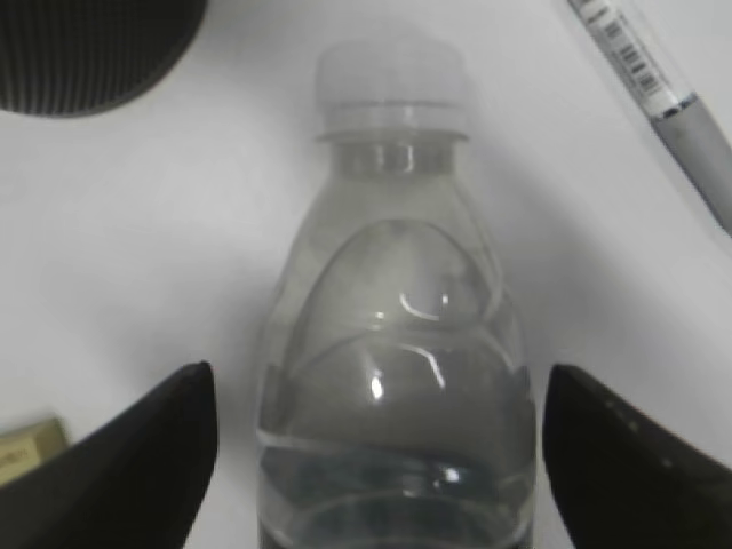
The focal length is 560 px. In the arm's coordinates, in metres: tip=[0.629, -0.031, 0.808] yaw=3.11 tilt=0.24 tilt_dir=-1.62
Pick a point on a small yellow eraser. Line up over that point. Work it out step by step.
Small yellow eraser: pixel (26, 448)
Going straight down, the gripper lands at: (377, 402)
Offset right in the image ≈ -0.085 m
Offset up in the image ≈ -0.020 m
Image right, in the arm's axes = (cos(yaw), sin(yaw)) = (cos(3.11), sin(3.11)) = (-1.000, 0.032)
Image up, in the arm's axes = (-sin(yaw), cos(yaw)) = (-0.032, -1.000)
Move = offset right · image right + offset up · image up = -0.085 · (-1.000, 0.032) + (-0.020) · (-0.032, -1.000) = (0.086, 0.017) m
New position = tip + move = (0.629, -0.031) + (0.086, 0.017) = (0.715, -0.014) m
Length of the move = √(0.086² + 0.017²) = 0.088 m
Already lined up (within 0.02 m)? 0.088 ≥ 0.02, so no
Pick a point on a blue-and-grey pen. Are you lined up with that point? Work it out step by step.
Blue-and-grey pen: pixel (682, 120)
Going straight down, the gripper lands at: (377, 402)
Offset right in the image ≈ 0.075 m
Offset up in the image ≈ 0.061 m
Image right, in the arm's axes = (cos(yaw), sin(yaw)) = (cos(3.11), sin(3.11)) = (-1.000, 0.032)
Image up, in the arm's axes = (-sin(yaw), cos(yaw)) = (-0.032, -1.000)
Move = offset right · image right + offset up · image up = 0.075 · (-1.000, 0.032) + 0.061 · (-0.032, -1.000) = (-0.077, -0.059) m
New position = tip + move = (0.629, -0.031) + (-0.077, -0.059) = (0.552, -0.090) m
Length of the move = √((-0.077)² + (-0.059)²) = 0.097 m
Lined up (within 0.02 m)? 0.097 ≥ 0.02, so no
